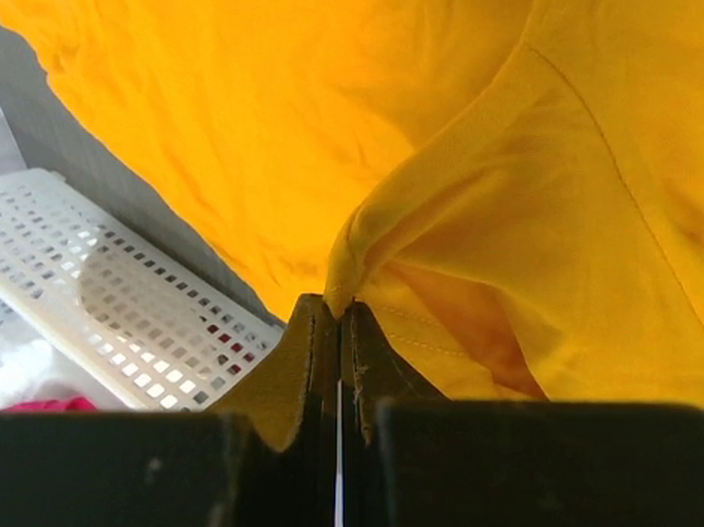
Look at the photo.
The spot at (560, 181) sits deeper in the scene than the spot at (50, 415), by 14.8 cm.
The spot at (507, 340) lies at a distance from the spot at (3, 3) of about 34.5 cm.
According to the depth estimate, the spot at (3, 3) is 34.0 cm from the camera.
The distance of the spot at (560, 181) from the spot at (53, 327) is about 29.2 cm.
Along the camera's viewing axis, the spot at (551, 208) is 18.6 cm out.
